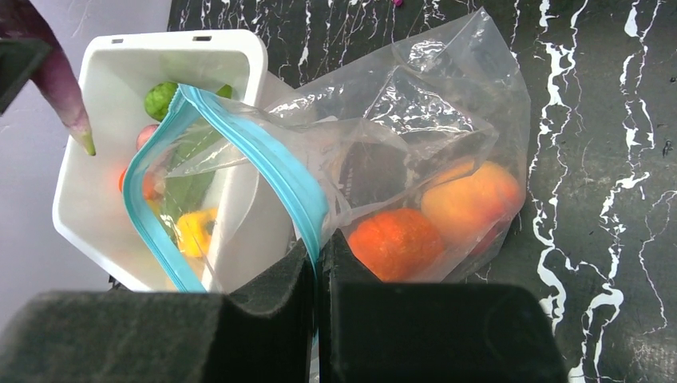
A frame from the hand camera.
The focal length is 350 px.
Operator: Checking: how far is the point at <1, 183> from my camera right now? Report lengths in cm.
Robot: From the viewpoint of this photo, the point at <1, 183> is 55.6 cm away.
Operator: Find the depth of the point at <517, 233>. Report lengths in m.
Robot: Seen from the camera, the point at <517, 233> lies at a depth of 0.330 m.
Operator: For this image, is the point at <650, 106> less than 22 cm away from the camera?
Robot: No.
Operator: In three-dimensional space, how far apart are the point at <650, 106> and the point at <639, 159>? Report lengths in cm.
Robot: The distance of the point at <650, 106> from the point at <639, 159> is about 4.5 cm.
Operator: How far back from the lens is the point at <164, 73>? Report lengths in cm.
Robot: The camera sees the point at <164, 73> at a depth of 54.9 cm.
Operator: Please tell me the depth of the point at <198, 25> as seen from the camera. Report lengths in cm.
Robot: The z-distance from the camera to the point at <198, 25> is 64.4 cm.
